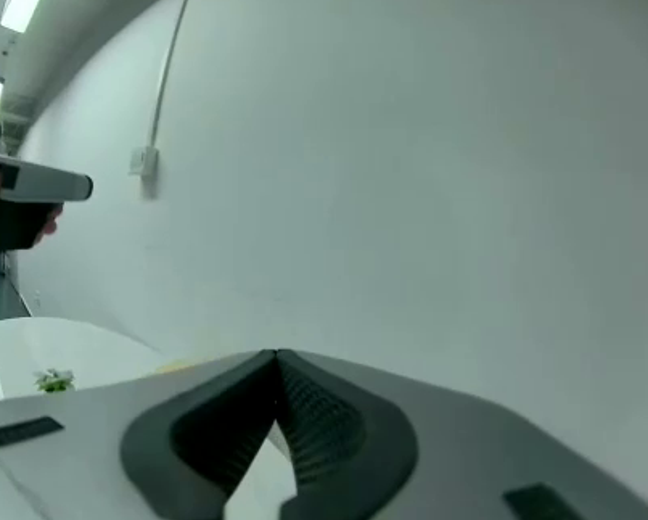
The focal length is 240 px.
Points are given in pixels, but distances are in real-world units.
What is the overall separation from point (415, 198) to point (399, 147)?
0.307 ft

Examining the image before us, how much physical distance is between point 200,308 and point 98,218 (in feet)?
2.121

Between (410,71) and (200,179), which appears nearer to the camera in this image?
(410,71)

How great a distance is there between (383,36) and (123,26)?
54.30 inches

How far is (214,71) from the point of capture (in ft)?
1.605

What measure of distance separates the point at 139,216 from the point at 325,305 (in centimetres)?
62.1

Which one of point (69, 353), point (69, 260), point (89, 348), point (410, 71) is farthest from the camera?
point (69, 260)

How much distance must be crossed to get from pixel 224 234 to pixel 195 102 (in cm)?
39.1

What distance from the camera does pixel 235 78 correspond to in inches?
18.67

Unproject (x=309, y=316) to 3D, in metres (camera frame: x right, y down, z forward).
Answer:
(-0.026, 0.108, 0.464)

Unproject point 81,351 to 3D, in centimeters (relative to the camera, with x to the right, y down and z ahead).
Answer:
(-65.2, 28.5, 45.6)

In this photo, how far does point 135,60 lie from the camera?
1.942ft

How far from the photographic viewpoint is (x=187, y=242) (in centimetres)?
54.5

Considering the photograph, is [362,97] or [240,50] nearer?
[362,97]

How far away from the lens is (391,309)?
1.387 ft

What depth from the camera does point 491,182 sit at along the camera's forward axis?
0.361 meters

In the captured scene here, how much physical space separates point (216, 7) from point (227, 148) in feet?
1.773

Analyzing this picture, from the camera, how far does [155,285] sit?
0.592 meters

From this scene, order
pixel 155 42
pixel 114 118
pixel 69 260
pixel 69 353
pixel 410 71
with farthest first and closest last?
pixel 69 260 → pixel 114 118 → pixel 155 42 → pixel 69 353 → pixel 410 71

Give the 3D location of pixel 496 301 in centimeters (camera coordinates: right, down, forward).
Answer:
(28.3, 7.2, 37.4)

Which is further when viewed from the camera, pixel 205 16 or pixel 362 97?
pixel 205 16

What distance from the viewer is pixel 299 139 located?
1.457 ft

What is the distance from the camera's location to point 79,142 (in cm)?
75.0
